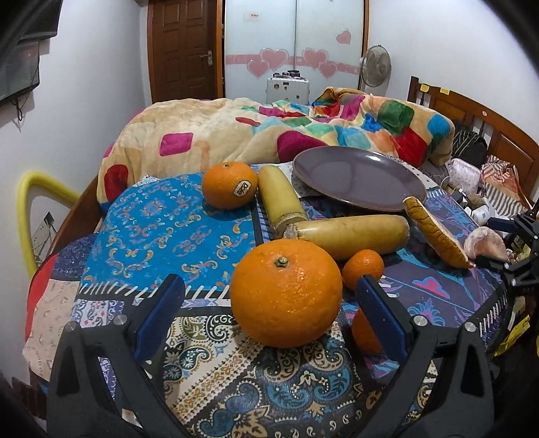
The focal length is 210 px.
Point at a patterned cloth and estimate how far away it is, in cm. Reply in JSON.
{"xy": [162, 229], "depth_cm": 20.3}
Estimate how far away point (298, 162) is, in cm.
28.4
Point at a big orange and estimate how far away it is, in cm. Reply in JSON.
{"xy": [285, 292], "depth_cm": 9.2}
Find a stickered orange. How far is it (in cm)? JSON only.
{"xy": [230, 184], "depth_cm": 20.5}
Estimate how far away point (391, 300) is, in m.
0.080
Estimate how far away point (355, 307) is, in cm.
13.3
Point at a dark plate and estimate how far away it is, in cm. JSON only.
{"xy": [357, 178], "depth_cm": 28.0}
